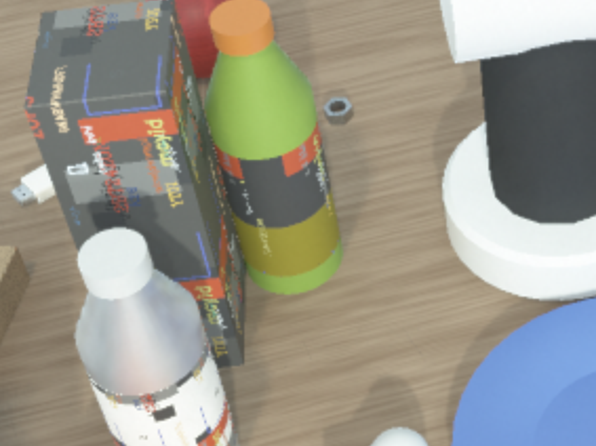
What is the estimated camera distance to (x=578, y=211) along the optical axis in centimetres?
79.7

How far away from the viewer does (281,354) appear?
32.20 inches

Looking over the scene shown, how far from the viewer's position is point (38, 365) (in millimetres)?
840

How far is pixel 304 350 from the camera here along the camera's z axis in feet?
2.682

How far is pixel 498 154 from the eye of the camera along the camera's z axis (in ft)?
2.604

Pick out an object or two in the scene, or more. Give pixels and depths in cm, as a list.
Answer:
- box (140,150): 70.1 cm
- bottle (154,371): 68.2 cm
